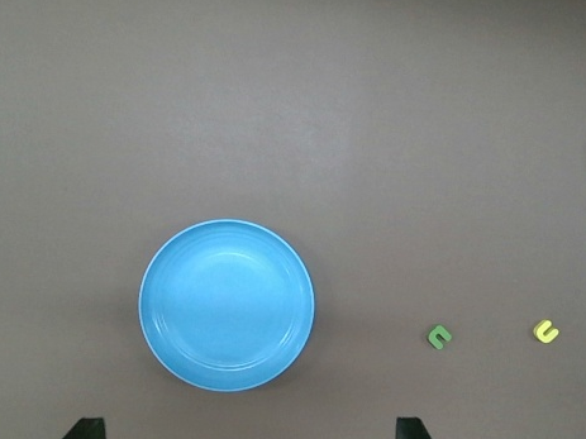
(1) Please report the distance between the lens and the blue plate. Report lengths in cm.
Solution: approx. 57.3 cm
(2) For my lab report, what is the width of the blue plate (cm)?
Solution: approx. 19.8 cm
